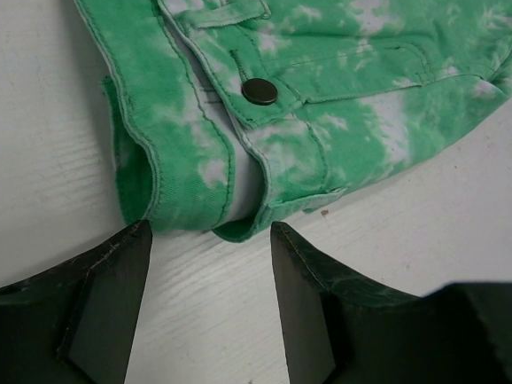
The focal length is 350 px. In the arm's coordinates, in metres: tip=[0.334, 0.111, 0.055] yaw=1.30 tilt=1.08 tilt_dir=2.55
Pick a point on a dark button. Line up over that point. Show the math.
Dark button: at (259, 90)
Going straight down, the gripper lands at: (197, 229)
Offset right in the picture ~ 0.030 m
Offset up in the picture ~ 0.069 m
Picture right, in the arm's axes = (cos(yaw), sin(yaw)) = (cos(1.30), sin(1.30)) = (0.267, 0.964)
Picture up, in the arm's axes = (-sin(yaw), cos(yaw)) = (-0.964, 0.267)
Move = offset right * picture right + offset up * picture up = 0.030 * (0.267, 0.964) + 0.069 * (-0.964, 0.267) = (-0.059, 0.047) m
New position = tip + move = (0.334, 0.111) + (-0.059, 0.047) = (0.275, 0.158) m
Length of the move = sqrt((-0.059)**2 + 0.047**2) = 0.075 m
Lined up to begin with (within 0.02 m)? 0.075 >= 0.02, so no
